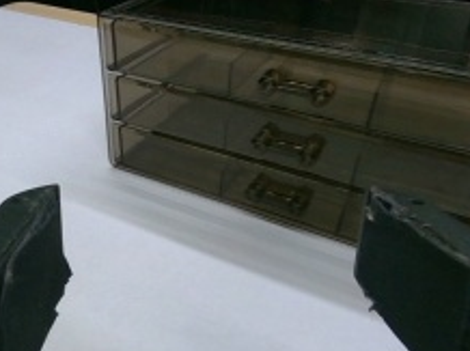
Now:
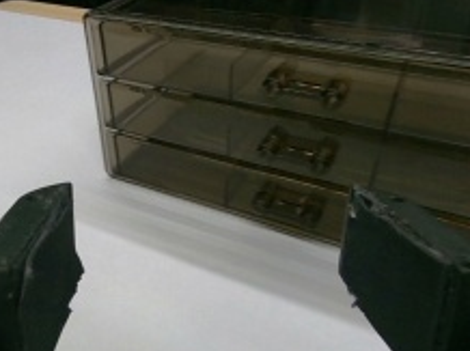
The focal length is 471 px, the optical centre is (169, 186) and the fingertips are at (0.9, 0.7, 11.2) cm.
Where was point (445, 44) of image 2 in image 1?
[429, 58]
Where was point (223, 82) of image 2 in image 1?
[223, 80]
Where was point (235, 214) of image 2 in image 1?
[227, 203]
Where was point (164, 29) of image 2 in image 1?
[172, 29]
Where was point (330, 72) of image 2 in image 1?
[321, 73]
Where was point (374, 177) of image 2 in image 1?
[356, 170]
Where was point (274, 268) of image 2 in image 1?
[263, 252]
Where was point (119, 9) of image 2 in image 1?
[130, 10]
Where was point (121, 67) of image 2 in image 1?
[130, 64]
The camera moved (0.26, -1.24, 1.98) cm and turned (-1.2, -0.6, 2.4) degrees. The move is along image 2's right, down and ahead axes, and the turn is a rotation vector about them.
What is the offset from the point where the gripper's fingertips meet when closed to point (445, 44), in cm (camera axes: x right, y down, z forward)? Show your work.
In image 1: (429, 58)
Lens distortion: small
Without the rotation = (429, 58) rotated by (1.2, 0.6, -2.4) degrees = (431, 36)
Parallax in x = 431 - 445 = -14 px
Pixels from centre = 431 - 169 = 262 px
Depth = (focal length * move right - pixels from centre * move ahead) / parallax = (471 * 0.26 - 262 * 1.98) / (-14) = (122.46 - 518.76) / (-14) = -396.3 / (-14) = 28.3 cm
Right of the camera: about 16.7 cm
Down from the camera: about -8.7 cm
From the fingertips = (right, down, depth) - fingertips = (16.7, -8.7, 28.3) - (0.9, 0.7, 11.2) = (15.8, -9.4, 17.1) cm
If I closed now, would that point be between the fingertips? no
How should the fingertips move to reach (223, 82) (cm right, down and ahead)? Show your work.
In image 1: (223, 80)
Lens distortion: small
Without the rotation = (223, 80) rotated by (1.2, 0.6, -2.4) degrees = (224, 67)
Parallax in y = 67 - 82 = -15 px
Pixels from centre = 67 - 186 = -119 px
Depth = (focal length * move down - pixels from centre * move ahead) / parallax = (471 * (-1.24) - (-119) * 1.98) / (-15) = (-584.04 - (-235.62)) / (-15) = -348.42 / (-15) = 23.2 cm
Right of the camera = (x - centre x) * depth / focal length = (223 - 169) * 23.2 / 471 = 2.7 cm
Down from the camera = (y - centre y) * depth / focal length = (82 - 186) * 23.2 / 471 = -5.1 cm
From the fingertips = (right, down, depth) - fingertips = (2.7, -5.1, 23.2) - (0.9, 0.7, 11.2) = (1.8, -5.8, 12.0) cm
If I closed now, would that point be between the fingertips? no
